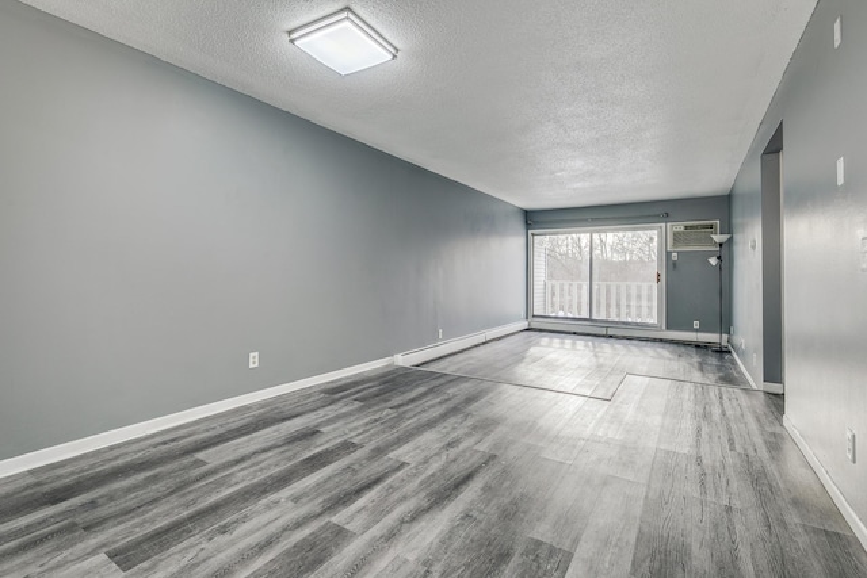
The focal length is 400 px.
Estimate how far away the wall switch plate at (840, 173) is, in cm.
170.5
